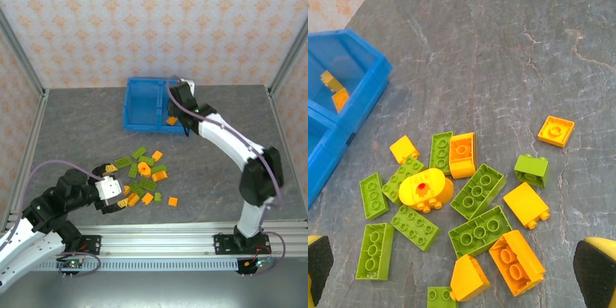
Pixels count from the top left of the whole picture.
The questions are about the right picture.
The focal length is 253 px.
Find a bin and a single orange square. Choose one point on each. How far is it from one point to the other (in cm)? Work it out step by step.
Bin: at (370, 58), depth ≈ 45.6 cm
Single orange square: at (555, 130), depth ≈ 30.2 cm
Gap in the image plane ≈ 30.8 cm
Depth gap = 45.6 - 30.2 = 15.4 cm
Straight-line distance = √(gap in the image plane² + depth gap²) = √(30.8² + 15.4²) = 34.4 cm
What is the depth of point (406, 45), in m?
0.544
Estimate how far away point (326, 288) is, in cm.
32.5
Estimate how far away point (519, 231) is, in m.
0.247
